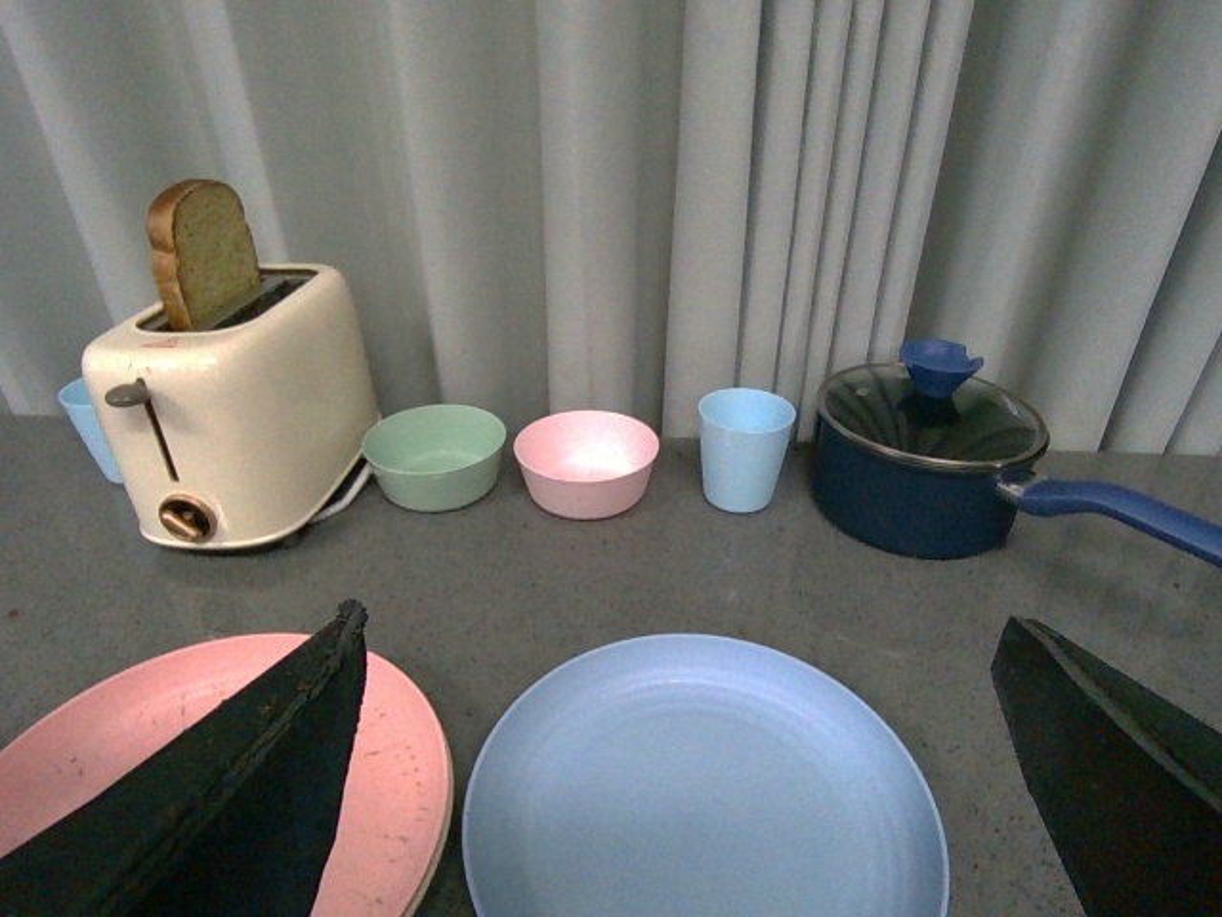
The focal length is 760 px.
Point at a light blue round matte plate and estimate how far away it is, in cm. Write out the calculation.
Position in the image: (676, 774)
Endpoints: (472, 775), (921, 775)
Span in pixels = 921 − 472 = 449 px
Actual span ≈ 22.1 cm
Depth = focal length × actual span / span in pixels = 760 × 22.1 / 449 = 37.4 cm
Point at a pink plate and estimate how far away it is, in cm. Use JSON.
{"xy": [86, 744], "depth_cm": 39.2}
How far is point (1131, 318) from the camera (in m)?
0.632
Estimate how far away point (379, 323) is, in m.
0.717
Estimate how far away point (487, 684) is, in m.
0.459
